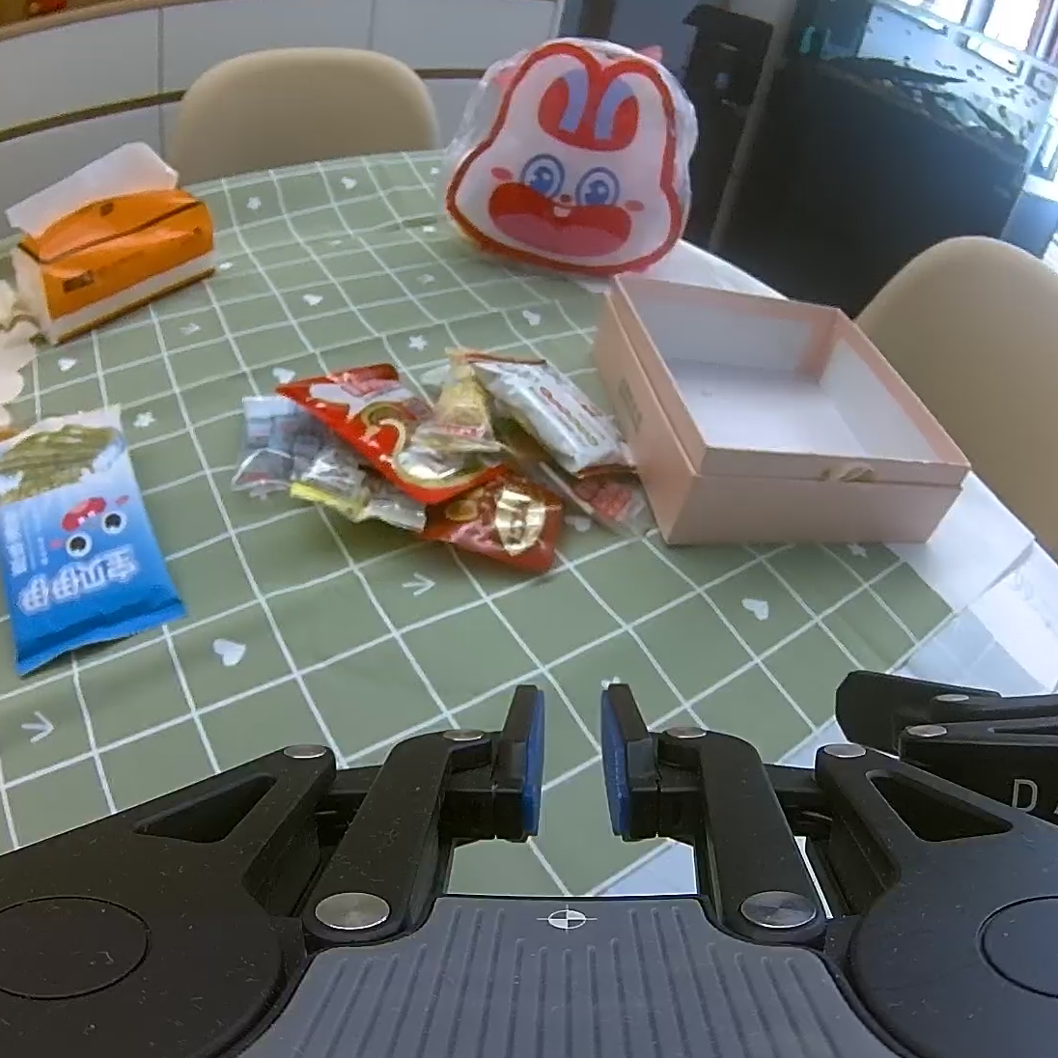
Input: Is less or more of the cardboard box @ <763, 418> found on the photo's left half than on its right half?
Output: less
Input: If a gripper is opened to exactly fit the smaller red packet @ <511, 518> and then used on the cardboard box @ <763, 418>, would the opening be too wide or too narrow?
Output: too narrow
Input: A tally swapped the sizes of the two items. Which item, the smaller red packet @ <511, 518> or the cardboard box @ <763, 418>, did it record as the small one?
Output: the cardboard box
